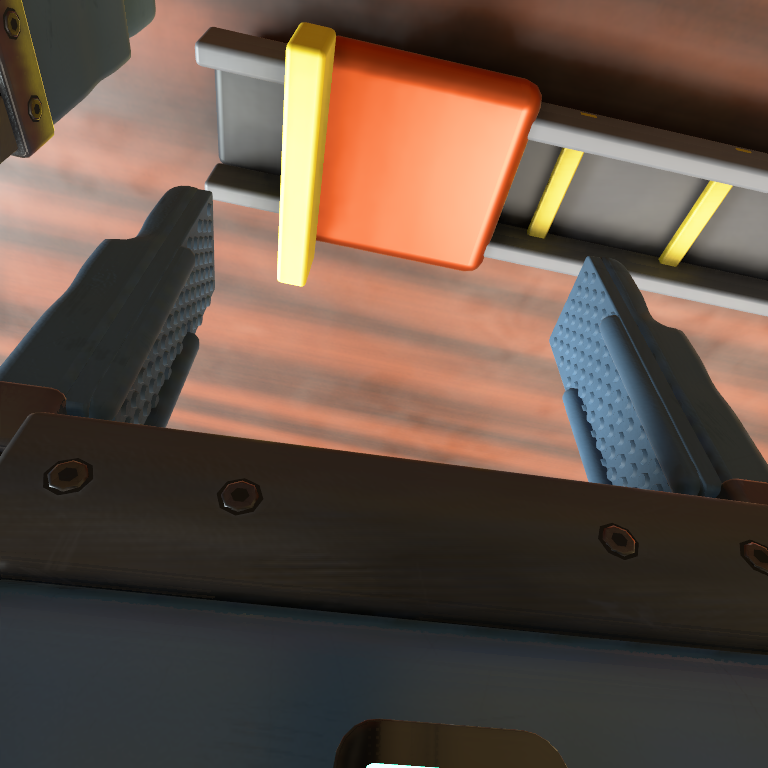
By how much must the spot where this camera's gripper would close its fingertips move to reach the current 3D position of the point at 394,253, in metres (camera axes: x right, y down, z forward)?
(0.001, -0.026, 0.093)

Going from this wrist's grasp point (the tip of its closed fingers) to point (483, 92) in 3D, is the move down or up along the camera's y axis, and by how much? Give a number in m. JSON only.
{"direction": "up", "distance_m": 0.068}

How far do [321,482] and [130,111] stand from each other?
245 mm

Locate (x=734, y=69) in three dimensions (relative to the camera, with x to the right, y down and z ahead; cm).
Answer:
(12.9, -11.6, 21.1)

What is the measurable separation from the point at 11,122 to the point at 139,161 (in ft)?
0.551

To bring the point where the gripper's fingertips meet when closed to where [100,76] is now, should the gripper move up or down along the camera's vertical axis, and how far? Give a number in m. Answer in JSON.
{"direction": "up", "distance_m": 0.045}

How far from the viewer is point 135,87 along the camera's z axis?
23.9 centimetres

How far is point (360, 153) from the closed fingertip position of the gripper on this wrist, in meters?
0.083

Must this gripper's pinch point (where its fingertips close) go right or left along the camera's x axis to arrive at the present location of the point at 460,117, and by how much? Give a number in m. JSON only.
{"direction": "right", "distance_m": 0.023}

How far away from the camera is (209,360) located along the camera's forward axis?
36.2cm

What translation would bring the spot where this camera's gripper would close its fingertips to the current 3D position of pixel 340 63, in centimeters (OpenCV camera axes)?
(-1.8, -7.6, 3.9)

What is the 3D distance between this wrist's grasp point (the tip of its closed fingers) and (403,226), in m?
0.089

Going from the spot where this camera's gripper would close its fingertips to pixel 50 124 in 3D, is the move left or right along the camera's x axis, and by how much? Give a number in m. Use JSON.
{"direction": "left", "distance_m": 0.073}

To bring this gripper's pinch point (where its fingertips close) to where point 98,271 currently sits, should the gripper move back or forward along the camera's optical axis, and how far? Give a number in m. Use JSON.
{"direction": "back", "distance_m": 0.047}

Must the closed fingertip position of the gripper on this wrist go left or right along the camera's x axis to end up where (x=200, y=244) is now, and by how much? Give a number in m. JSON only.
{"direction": "left", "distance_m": 0.045}

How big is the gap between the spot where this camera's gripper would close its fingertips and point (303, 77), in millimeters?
72

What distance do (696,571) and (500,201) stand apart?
182 millimetres

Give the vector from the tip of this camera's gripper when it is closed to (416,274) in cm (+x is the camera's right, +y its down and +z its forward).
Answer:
(1.4, -2.7, 14.5)

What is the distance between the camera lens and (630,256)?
25.0 cm

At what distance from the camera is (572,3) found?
0.659ft
